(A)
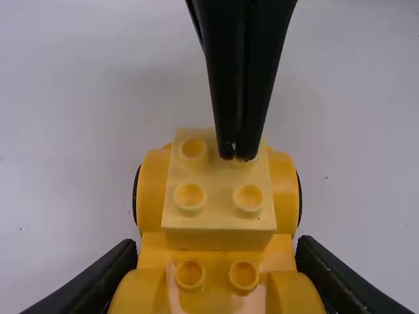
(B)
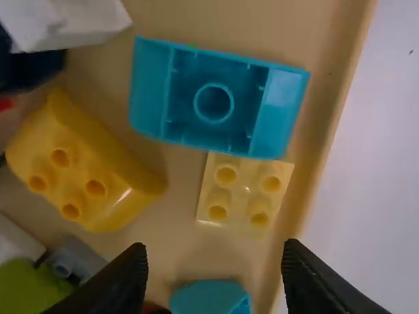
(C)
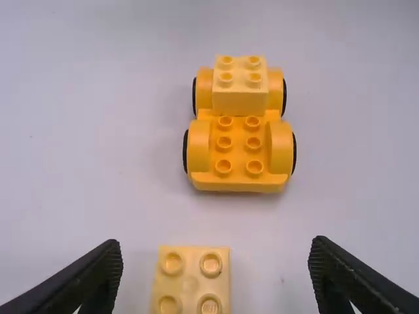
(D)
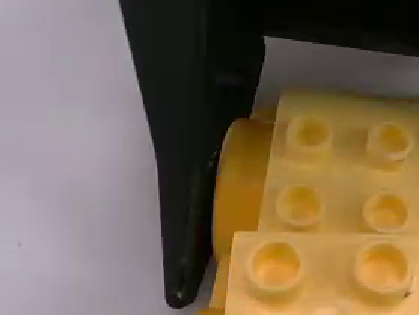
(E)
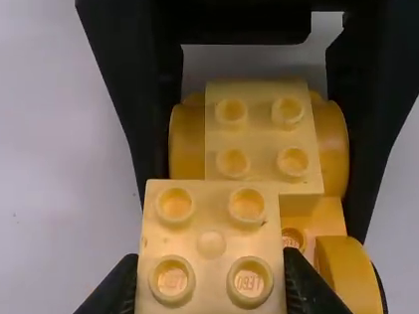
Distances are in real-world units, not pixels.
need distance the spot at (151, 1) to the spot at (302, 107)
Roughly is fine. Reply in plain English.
The 3D distance between the spot at (151, 1) and the spot at (302, 107) comes to 49 millimeters.

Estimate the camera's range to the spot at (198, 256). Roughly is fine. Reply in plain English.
The depth of the spot at (198, 256) is 85 millimeters.

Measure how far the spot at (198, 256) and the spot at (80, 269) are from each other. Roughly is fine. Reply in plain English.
The distance separating the spot at (198, 256) and the spot at (80, 269) is roughly 66 millimeters.

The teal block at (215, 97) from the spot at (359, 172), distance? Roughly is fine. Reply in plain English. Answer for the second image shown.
Measured point to point, the teal block at (215, 97) and the spot at (359, 172) are 78 millimeters apart.

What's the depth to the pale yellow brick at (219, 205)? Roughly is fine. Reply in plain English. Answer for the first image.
The camera's distance to the pale yellow brick at (219, 205) comes out to 72 millimeters.

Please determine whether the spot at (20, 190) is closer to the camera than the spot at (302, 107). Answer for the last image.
no

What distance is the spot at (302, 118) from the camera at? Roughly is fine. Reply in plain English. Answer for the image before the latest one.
From the lens, the spot at (302, 118) is about 123 millimeters away.

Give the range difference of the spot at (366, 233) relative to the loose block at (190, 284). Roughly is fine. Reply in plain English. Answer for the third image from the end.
The distance from the camera to the spot at (366, 233) minus the distance to the loose block at (190, 284) comes out to 33 millimeters.

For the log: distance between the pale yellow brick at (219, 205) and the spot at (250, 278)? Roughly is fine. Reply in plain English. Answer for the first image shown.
As the crow flies, the pale yellow brick at (219, 205) to the spot at (250, 278) is 24 millimeters.

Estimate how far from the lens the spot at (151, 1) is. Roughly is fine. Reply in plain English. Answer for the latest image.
In camera coordinates, the spot at (151, 1) has a depth of 98 millimeters.

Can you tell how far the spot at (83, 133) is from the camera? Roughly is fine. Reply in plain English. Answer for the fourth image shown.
The distance from the camera to the spot at (83, 133) is 180 millimeters.

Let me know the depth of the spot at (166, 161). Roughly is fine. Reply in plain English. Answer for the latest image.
The range from the camera to the spot at (166, 161) is 116 millimeters.

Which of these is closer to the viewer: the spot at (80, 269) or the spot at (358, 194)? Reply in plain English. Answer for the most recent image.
When the spot at (80, 269) and the spot at (358, 194) are compared by distance to the camera, the closer is the spot at (358, 194).

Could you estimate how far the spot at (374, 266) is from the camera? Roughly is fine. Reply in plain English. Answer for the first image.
The distance from the camera to the spot at (374, 266) is 103 millimeters.

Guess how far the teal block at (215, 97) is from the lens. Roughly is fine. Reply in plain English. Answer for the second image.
The camera is separated from the teal block at (215, 97) by 93 millimeters.

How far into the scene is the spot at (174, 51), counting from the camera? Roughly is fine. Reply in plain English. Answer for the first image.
The camera sees the spot at (174, 51) at a depth of 195 millimeters.

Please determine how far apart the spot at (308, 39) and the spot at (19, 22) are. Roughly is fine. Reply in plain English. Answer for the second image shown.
The spot at (308, 39) and the spot at (19, 22) are 90 millimeters apart.

